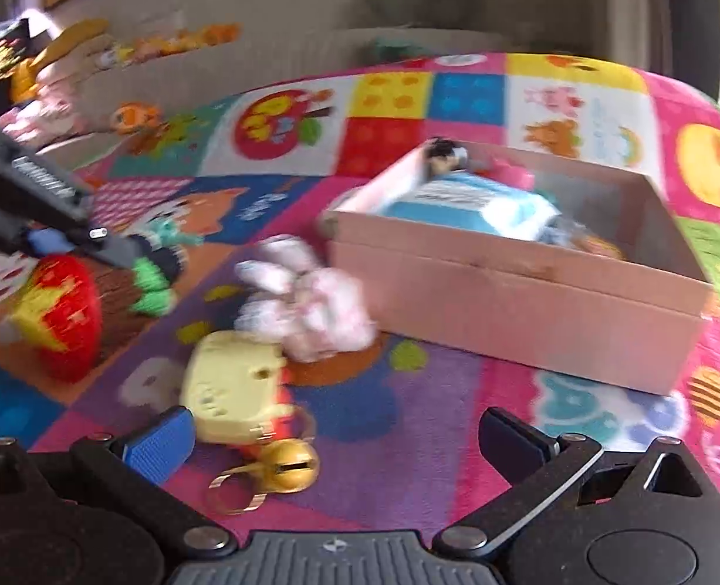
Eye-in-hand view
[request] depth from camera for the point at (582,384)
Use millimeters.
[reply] 204 millimeters.
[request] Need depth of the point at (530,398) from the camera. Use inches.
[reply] 7.8 inches.
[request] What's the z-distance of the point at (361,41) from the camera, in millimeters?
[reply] 1107 millimeters.
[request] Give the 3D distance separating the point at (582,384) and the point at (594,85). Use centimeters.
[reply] 45.2 centimeters.
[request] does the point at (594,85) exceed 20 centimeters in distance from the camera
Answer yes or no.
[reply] Yes.
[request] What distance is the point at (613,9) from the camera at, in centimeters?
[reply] 64.2 centimeters.
